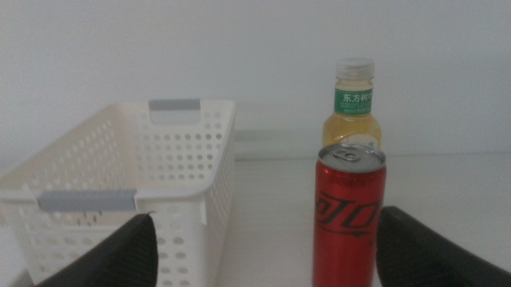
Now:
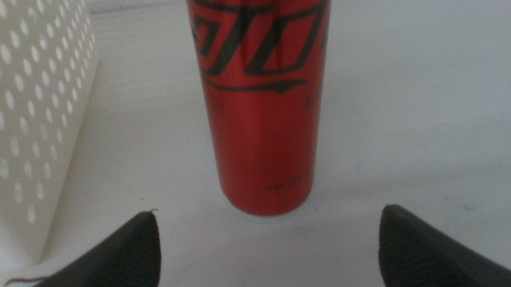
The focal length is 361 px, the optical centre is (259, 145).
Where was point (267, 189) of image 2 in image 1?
out of view
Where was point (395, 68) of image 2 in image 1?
[435, 224]
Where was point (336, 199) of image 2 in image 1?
out of view
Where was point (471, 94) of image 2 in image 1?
[488, 249]
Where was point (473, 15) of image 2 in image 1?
[500, 189]
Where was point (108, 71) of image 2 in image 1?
[237, 202]
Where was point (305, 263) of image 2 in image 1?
out of view
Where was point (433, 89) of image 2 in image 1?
[461, 243]
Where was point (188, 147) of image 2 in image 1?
[291, 260]
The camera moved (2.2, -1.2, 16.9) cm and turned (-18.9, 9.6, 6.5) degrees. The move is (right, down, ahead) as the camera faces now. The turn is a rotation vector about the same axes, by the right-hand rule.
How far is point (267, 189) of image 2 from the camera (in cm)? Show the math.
Match in image 1: out of view, so can't triangulate
Estimated depth ≈ 18.6 cm
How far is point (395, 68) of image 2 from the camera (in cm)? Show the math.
Match in image 1: (435, 224)
Lens distortion: small
With the camera's turn undone = (435, 224) rotated by (18.9, -9.6, -6.5) degrees = (364, 87)
Disparity in x = 364 − 395 = -31 px
Pixels from centre = 364 − 259 = 105 px
Depth = (focal length × move right − pixels from centre × move ahead) ÷ disparity = (361 × 2.2 − 105 × 16.9) ÷ (-31) = (794.2 − 1774.5) ÷ (-31) = -980.3 ÷ (-31) = 31.6 cm
